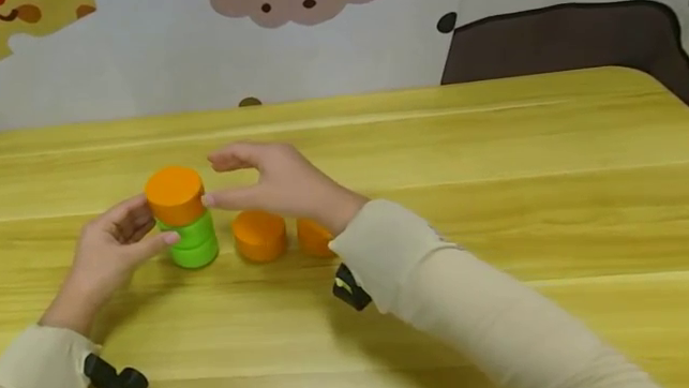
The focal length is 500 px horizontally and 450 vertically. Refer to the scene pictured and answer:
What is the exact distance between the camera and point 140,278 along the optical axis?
493 mm

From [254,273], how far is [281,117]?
27.7 cm

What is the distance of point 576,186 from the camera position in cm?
61.4

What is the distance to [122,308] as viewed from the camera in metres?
0.47

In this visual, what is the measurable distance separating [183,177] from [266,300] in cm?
15.6

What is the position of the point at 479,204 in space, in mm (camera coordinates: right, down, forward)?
(138, 11, 584)

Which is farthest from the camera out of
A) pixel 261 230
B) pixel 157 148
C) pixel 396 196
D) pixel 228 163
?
pixel 157 148

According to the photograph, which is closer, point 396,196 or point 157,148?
point 396,196

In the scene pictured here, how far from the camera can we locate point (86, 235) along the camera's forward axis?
42.4 cm

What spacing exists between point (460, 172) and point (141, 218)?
35.8 centimetres

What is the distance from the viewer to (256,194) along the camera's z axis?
401 millimetres

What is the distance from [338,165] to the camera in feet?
2.00

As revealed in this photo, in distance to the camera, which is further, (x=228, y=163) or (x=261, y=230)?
(x=261, y=230)

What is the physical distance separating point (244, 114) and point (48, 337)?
43.2 centimetres

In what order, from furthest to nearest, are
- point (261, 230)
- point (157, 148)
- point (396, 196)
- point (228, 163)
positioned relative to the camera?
point (157, 148), point (396, 196), point (261, 230), point (228, 163)

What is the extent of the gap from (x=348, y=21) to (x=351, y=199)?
0.34 m

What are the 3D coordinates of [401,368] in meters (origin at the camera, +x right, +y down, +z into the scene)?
(0.043, 0.160, 0.454)

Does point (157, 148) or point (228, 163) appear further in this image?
point (157, 148)

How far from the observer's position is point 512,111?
0.70m

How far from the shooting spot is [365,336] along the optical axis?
1.548 ft

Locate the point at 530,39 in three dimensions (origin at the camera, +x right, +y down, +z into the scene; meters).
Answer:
(0.244, -0.231, 0.735)

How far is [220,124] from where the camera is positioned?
0.69 m

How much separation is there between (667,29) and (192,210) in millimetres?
646
